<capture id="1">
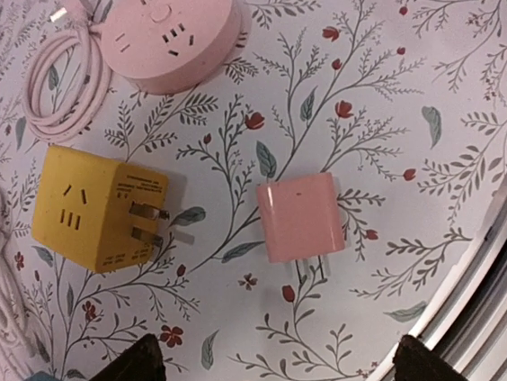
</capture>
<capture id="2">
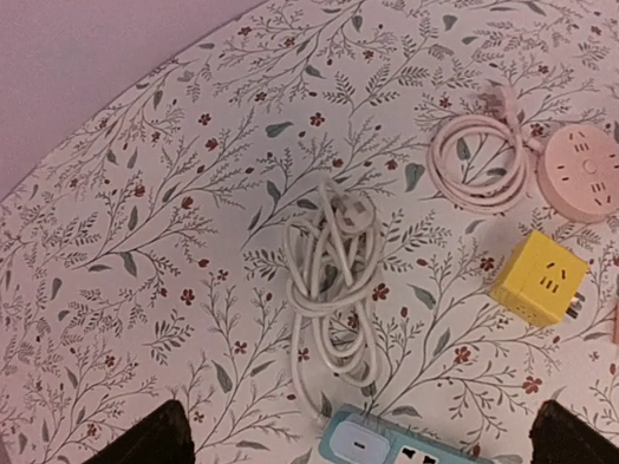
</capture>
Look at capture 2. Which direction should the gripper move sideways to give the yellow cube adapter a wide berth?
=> Left.
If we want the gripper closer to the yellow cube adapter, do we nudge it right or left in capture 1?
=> Left.
